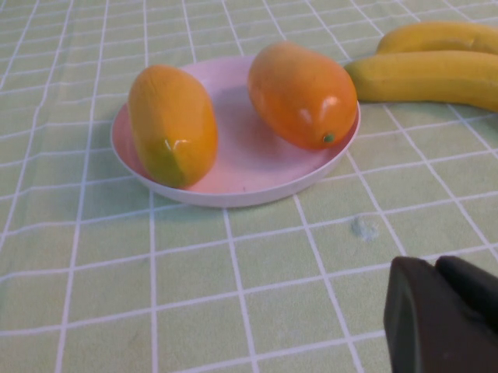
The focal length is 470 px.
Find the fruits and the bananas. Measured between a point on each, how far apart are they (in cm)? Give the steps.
Fruits: at (173, 125), depth: about 29.3 cm
Bananas: at (428, 76), depth: about 37.9 cm
Difference across the image: about 19.8 cm
Depth difference = 37.9 - 29.3 = 8.6 cm
Straight-line distance = sqrt(difference across the image^2 + depth difference^2) = sqrt(19.8^2 + 8.6^2) = 21.6 cm
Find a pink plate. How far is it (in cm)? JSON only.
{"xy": [234, 148], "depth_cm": 37.4}
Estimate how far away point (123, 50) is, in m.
0.533
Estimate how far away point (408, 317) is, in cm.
9.2
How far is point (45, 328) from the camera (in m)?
0.267
